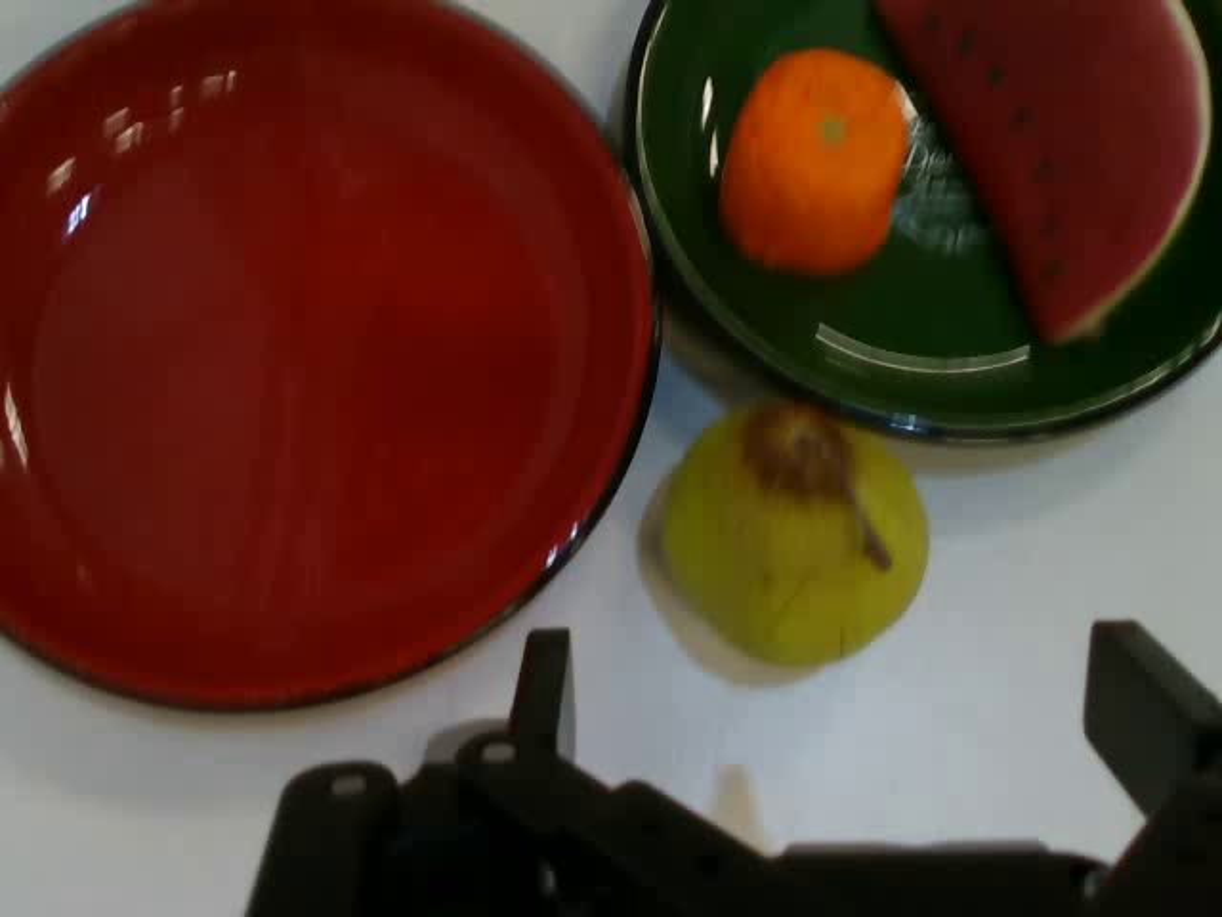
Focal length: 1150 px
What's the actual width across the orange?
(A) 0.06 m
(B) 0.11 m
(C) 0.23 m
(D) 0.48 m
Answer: (A) 0.06 m
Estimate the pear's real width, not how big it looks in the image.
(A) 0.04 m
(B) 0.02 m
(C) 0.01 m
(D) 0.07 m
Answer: (D) 0.07 m
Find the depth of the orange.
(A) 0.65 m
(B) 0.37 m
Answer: (B) 0.37 m
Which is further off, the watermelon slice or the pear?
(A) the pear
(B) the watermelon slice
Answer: (B) the watermelon slice
